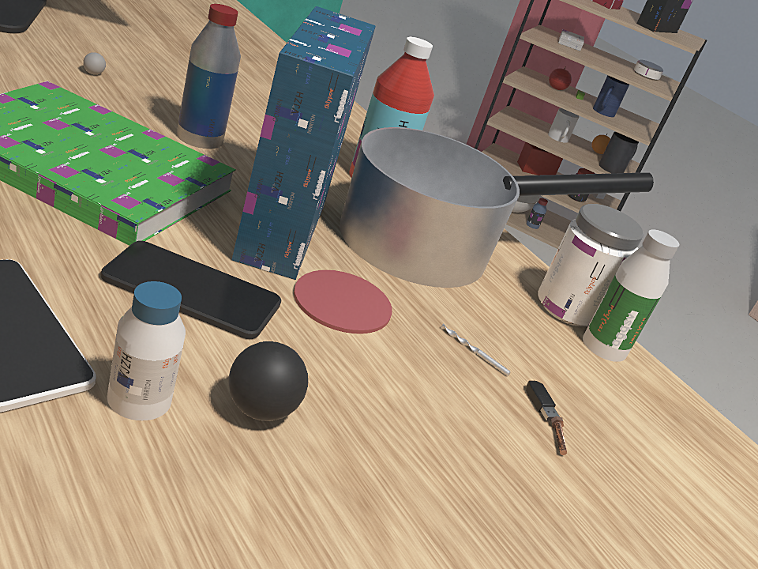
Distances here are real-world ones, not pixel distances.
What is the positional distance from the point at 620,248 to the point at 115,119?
0.536 m

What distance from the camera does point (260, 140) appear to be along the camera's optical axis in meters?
0.692

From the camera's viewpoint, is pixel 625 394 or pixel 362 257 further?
pixel 362 257

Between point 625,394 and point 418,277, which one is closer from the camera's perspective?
point 625,394

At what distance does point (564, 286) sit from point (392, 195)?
198 mm

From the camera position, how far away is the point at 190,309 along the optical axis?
666 mm

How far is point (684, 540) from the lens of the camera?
61.8 centimetres

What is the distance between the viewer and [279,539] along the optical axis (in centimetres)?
51.1

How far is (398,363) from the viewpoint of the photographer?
69.9 centimetres

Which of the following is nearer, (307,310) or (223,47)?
(307,310)

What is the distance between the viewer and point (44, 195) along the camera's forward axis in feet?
2.435

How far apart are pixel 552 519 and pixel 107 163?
51.8cm

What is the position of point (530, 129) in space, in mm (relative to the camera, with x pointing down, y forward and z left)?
(-519, 2742, -509)

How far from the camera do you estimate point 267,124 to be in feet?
2.246

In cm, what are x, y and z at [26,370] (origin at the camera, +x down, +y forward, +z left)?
(5.8, 55.6, 23.9)

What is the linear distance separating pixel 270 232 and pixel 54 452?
0.288 metres

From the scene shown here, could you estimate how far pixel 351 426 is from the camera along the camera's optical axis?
61.6 centimetres
